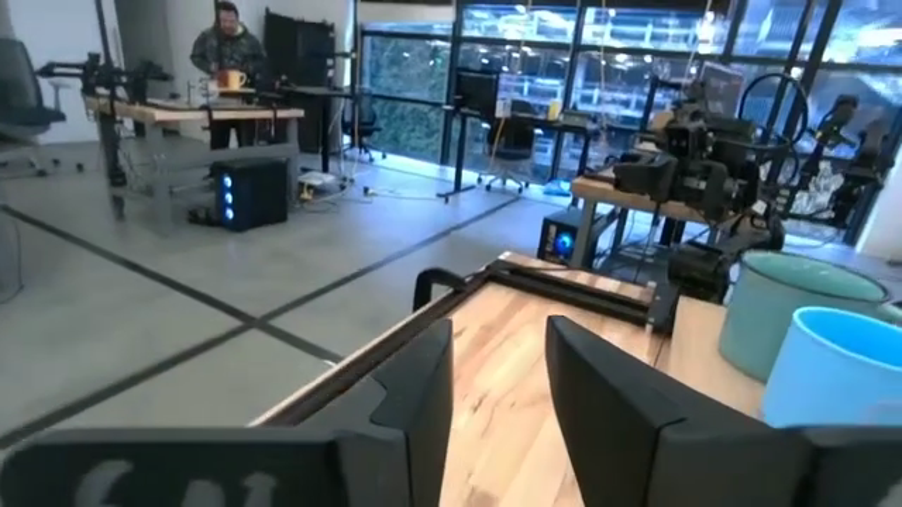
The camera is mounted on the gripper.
Figure out whether the teal mug lies left or right of the hand.
right
How far does the arm still need to advance before the fingertips are even with the teal mug? I need it in cm.
26.4
